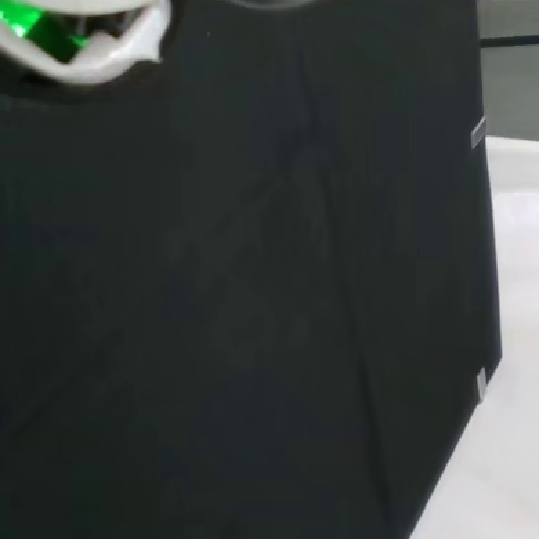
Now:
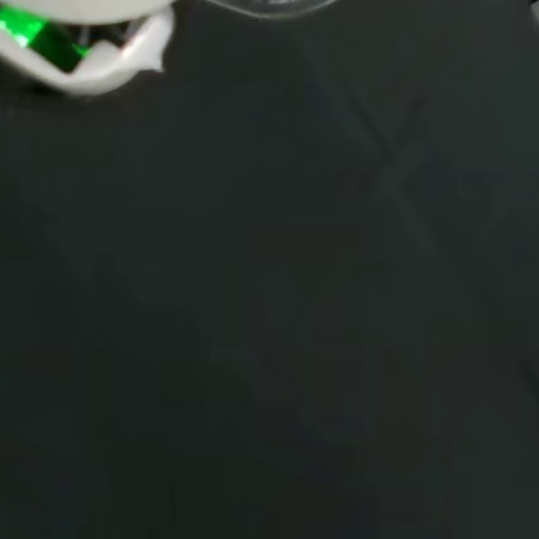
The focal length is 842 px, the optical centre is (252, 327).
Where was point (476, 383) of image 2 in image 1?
[314, 365]
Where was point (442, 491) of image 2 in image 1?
[254, 454]
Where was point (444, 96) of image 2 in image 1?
[378, 91]
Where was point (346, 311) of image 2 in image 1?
[228, 271]
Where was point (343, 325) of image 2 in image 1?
[221, 283]
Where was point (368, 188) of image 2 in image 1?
[285, 159]
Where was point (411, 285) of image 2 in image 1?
[291, 262]
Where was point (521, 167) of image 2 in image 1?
[418, 179]
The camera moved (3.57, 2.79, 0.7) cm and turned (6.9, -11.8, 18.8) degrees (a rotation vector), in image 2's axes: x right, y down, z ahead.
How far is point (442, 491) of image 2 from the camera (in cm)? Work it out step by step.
Same point in image 1: (254, 454)
Lens distortion: small
Corrected for the turn = (254, 454) rotated by (-6.9, 11.8, -18.8) degrees = (490, 526)
Disparity in x = 490 − 442 = 48 px
Pixels from centre = 490 − 252 = 238 px
Depth = (focal length × move right − pixels from centre × move ahead) / disparity = (842 × 3.57 − 238 × 0.7) / 48 = (3005.94 − 166.6) / 48 = 2839.34 / 48 = 59.2 cm
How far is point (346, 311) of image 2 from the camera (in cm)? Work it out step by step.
Same point in image 1: (228, 271)
Lens distortion: small
Corrected for the turn = (228, 271) rotated by (-6.9, 11.8, -18.8) degrees = (400, 353)
Disparity in x = 400 − 346 = 54 px
Pixels from centre = 400 − 252 = 148 px
Depth = (focal length × move right − pixels from centre × move ahead) / disparity = (842 × 3.57 − 148 × 0.7) / 54 = (3005.94 − 103.6) / 54 = 2902.34 / 54 = 53.7 cm
